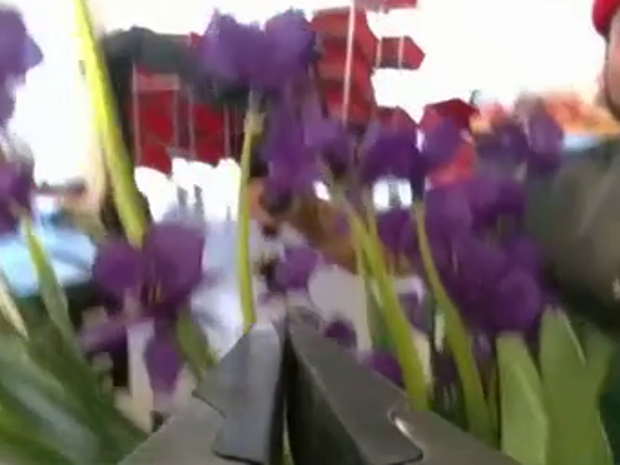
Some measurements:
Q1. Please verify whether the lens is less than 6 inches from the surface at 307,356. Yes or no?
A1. Yes

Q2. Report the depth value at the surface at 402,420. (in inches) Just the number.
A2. 2.7

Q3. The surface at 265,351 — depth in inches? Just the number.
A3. 3.6

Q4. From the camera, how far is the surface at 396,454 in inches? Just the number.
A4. 2.4

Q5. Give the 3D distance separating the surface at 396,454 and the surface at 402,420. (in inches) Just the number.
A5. 0.3

